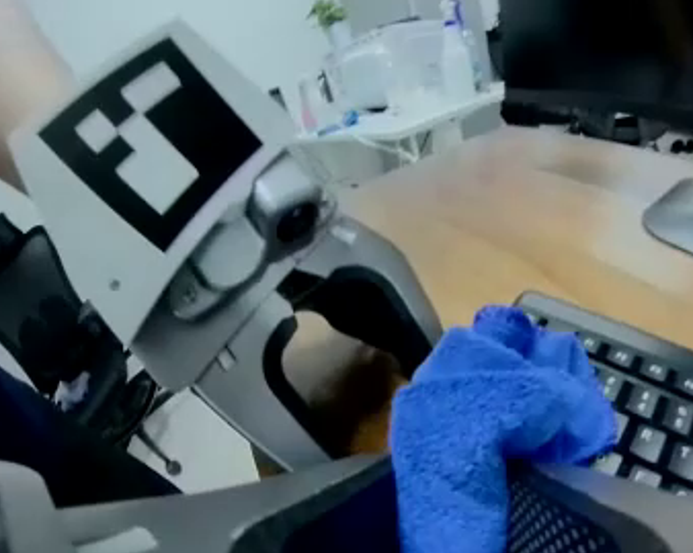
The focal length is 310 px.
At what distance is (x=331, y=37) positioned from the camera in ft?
3.474

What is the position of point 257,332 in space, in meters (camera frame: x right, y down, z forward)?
(-0.035, 0.021, 0.123)

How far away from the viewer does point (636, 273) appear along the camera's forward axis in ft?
0.541

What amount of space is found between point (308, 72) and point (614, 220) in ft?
6.036

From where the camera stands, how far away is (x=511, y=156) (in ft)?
1.389

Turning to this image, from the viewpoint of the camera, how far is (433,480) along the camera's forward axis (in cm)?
7.8

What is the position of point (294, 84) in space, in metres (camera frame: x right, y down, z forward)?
(-0.335, -1.028, 1.632)

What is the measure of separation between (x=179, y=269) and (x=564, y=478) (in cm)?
13.9

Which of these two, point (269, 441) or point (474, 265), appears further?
point (474, 265)

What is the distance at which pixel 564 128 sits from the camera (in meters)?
1.531

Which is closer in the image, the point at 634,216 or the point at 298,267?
the point at 298,267

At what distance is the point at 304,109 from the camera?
113.5 cm

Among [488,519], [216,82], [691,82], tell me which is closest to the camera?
[488,519]

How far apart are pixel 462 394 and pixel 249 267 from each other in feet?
0.279

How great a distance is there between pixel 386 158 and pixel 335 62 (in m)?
0.659

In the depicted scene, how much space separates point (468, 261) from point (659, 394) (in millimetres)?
191

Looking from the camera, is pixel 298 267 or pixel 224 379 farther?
pixel 298 267

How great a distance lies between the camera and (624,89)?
0.189 metres

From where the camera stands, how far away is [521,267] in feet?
0.742

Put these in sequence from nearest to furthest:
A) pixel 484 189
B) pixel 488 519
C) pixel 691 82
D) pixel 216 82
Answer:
pixel 488 519, pixel 216 82, pixel 691 82, pixel 484 189

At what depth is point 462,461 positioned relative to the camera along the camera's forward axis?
0.244 ft

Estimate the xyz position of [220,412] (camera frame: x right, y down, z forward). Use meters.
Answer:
(-0.050, 0.049, 0.114)

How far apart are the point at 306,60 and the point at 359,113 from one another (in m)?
0.806
